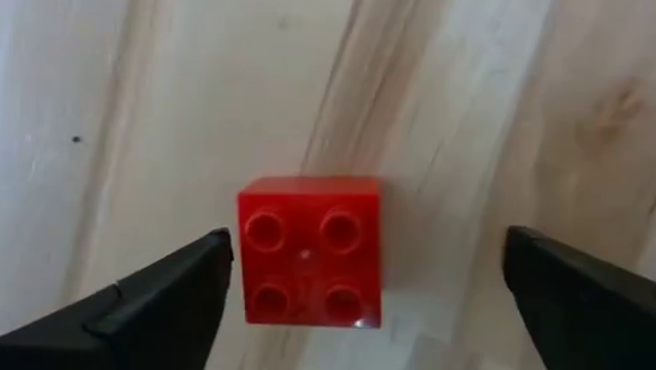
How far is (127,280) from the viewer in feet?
0.256

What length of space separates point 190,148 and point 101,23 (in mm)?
37

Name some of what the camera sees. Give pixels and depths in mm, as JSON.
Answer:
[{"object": "red brick", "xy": [308, 269], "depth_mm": 84}]

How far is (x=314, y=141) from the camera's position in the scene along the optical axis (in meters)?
0.101

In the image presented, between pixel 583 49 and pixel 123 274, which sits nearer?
pixel 583 49

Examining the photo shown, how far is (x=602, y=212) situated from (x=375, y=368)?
0.066 m

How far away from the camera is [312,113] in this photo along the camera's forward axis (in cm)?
10.0

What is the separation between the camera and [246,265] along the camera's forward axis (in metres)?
0.085

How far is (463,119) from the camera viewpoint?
94mm

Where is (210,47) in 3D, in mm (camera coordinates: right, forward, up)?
(-27, 100, 32)

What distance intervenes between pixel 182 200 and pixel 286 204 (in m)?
0.040

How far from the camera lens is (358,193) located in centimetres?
8.1

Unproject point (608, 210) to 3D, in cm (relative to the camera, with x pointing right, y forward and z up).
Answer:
(6.2, 9.3, -0.6)

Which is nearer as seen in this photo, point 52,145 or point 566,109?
point 566,109

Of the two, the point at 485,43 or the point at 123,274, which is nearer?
the point at 485,43

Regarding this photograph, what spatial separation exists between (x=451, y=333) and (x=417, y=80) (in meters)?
0.062

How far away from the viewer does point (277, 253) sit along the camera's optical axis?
8.4 centimetres

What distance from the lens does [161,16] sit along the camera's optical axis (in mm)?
100
